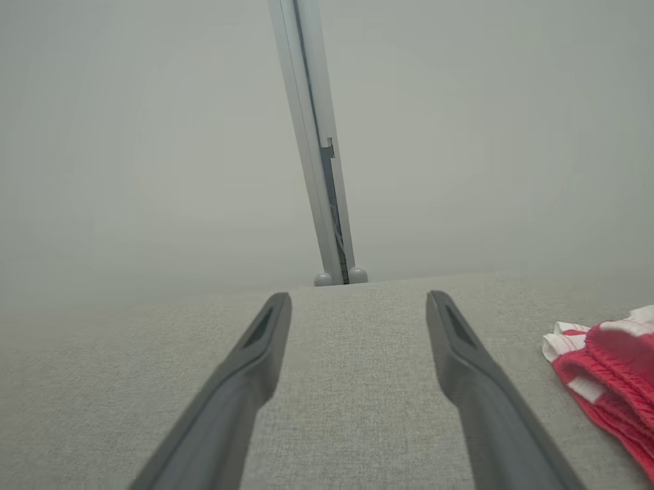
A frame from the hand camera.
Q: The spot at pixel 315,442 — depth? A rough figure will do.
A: 8 inches.
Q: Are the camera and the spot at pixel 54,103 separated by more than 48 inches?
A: No.
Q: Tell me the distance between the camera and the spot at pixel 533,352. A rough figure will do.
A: 10 inches.
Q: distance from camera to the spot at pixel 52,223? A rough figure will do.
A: 30 inches.
